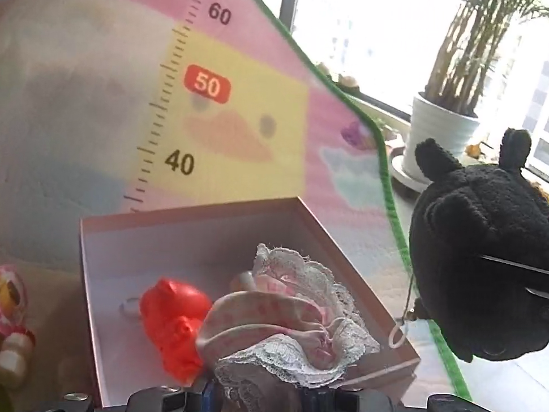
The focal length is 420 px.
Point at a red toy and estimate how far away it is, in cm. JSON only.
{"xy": [174, 323], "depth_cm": 27.7}
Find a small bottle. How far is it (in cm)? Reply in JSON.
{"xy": [13, 358], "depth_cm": 25.9}
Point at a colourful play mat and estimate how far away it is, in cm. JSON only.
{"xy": [30, 120], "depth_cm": 33.3}
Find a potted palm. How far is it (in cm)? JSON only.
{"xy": [444, 127], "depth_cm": 153.0}
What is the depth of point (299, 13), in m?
2.434
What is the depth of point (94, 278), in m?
0.350
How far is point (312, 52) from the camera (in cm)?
250.2
